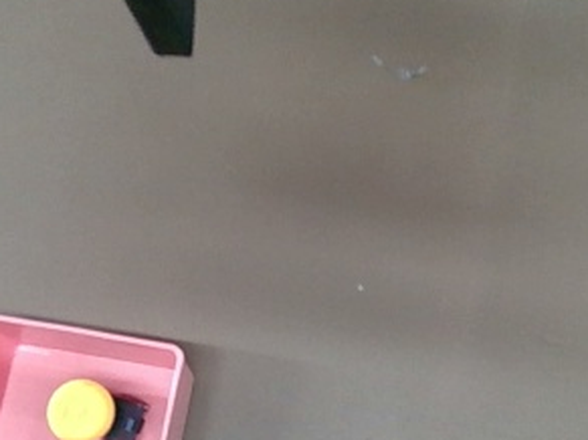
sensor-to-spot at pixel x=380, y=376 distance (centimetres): 53.2
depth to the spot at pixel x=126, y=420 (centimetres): 50.8
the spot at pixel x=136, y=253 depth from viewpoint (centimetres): 57.6
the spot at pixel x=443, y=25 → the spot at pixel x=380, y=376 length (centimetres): 27.2
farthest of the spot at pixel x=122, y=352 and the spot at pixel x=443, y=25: spot at pixel x=443, y=25
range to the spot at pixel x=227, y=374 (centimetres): 54.2
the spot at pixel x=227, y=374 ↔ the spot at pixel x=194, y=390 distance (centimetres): 2.5
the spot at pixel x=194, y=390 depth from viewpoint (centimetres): 54.1
